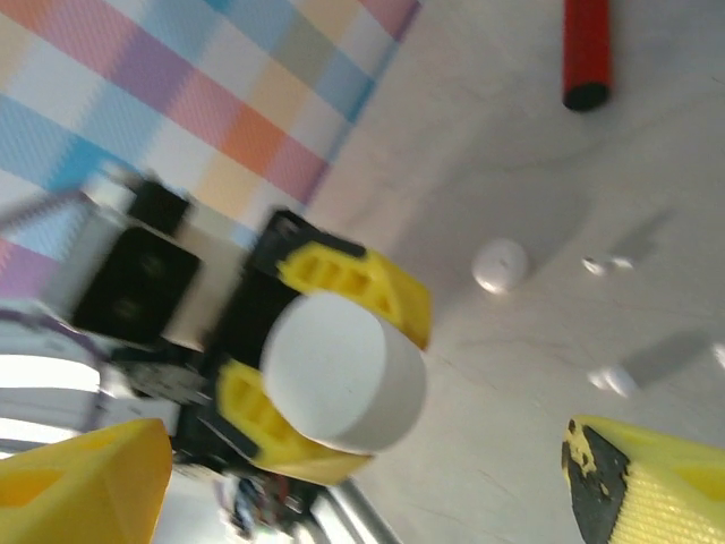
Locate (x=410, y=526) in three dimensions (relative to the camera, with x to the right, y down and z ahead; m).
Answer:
(0.045, 0.213, 0.373)

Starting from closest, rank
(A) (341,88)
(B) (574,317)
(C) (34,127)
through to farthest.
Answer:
1. (B) (574,317)
2. (C) (34,127)
3. (A) (341,88)

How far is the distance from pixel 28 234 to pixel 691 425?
29.89 inches

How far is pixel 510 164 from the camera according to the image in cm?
46.1

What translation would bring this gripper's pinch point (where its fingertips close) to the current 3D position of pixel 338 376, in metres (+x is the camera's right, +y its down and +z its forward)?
(-0.007, -0.006, 0.031)

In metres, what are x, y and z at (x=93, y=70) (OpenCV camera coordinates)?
(-0.360, -0.277, 0.602)

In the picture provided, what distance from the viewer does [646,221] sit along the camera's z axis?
0.335 metres

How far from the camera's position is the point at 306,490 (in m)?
0.466

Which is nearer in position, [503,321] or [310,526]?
[503,321]

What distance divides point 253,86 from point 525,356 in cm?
59.6

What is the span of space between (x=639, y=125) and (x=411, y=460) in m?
0.350

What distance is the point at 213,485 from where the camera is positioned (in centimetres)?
61.5

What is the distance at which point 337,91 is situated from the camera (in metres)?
0.792

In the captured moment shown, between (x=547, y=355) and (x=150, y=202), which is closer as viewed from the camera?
(x=150, y=202)

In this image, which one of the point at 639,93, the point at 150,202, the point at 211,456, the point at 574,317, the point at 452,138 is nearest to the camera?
the point at 150,202

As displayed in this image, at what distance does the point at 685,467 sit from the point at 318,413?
0.082 m

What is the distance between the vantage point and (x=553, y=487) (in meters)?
0.306

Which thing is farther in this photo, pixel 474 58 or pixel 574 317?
pixel 474 58

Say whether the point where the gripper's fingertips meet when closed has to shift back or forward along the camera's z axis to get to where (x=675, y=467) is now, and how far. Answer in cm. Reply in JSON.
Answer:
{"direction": "back", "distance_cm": 2.5}

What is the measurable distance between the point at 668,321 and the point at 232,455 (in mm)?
410

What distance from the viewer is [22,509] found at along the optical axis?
2.35 inches

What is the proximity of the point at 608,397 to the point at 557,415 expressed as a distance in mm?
38

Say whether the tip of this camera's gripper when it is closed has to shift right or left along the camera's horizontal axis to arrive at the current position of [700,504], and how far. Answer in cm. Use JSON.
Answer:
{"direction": "right", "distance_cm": 4.4}

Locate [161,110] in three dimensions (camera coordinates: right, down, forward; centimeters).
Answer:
(-29.1, -24.3, 65.8)

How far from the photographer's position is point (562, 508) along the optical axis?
297 millimetres

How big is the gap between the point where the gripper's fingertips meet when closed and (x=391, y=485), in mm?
351

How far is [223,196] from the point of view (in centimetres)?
73.9
